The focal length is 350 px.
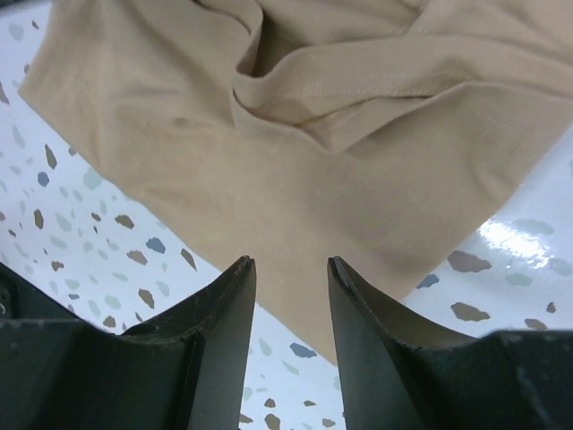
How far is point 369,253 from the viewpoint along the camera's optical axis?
191mm

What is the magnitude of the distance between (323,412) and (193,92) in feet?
0.783

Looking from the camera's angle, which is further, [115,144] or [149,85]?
[115,144]

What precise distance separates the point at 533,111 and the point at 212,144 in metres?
0.158

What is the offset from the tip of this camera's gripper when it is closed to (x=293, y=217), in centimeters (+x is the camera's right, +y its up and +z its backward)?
(0.1, 2.0, -5.5)

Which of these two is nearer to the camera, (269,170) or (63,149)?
(269,170)

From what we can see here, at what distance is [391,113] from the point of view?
14.5 cm

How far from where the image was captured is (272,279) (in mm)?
227

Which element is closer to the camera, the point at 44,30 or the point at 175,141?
the point at 175,141

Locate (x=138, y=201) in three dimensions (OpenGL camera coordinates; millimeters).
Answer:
(-107, 13, -242)

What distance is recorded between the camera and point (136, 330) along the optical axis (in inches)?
2.86

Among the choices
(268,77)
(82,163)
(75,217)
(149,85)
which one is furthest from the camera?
(75,217)

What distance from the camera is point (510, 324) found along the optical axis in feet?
0.609

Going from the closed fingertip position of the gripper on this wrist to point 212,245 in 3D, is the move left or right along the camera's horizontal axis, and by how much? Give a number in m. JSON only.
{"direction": "left", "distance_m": 0.052}

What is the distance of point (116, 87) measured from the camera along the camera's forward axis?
0.669 feet

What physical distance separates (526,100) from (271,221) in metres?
0.137

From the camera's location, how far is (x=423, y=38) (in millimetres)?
132

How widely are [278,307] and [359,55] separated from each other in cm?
15.8

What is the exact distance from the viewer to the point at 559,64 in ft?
0.422

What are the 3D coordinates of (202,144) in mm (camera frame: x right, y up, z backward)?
(-54, 45, -208)

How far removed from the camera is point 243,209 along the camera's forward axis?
21.5cm

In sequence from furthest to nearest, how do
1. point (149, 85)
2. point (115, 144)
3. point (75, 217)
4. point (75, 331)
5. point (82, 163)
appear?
point (75, 217) > point (82, 163) > point (115, 144) > point (149, 85) > point (75, 331)

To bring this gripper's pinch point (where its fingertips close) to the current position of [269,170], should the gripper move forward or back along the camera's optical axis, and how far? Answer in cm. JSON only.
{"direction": "forward", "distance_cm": 5.1}

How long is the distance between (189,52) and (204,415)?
17.9cm

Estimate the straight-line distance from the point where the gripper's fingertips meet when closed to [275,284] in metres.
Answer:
0.083

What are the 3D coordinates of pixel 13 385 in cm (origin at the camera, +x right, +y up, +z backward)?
(-2.4, -1.4, -3.0)

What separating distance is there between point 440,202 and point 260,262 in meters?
0.113
